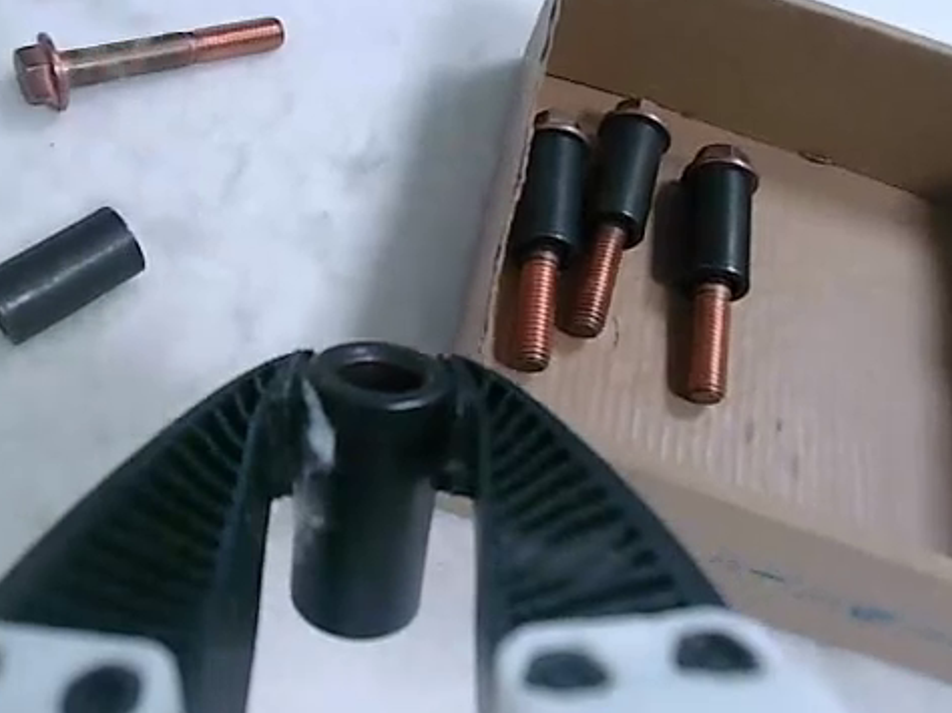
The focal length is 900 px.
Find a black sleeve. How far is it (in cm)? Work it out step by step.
Position in the image: (364, 513)
Edge pixels: (321, 630), (395, 346)
Span in pixels = sqrt((395 - 321)^2 + (630 - 346)^2) = 293 px
Real span ≈ 4.1 cm
Distance from the camera = focal length * real span / span in pixels = 900 * 4.1 / 293 = 12.6 cm
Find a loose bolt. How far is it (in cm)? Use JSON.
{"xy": [149, 55], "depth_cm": 24.4}
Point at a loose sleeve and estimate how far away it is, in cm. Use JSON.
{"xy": [59, 274], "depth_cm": 19.7}
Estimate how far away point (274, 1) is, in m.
0.277
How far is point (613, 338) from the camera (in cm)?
23.0
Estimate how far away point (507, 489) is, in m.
0.099
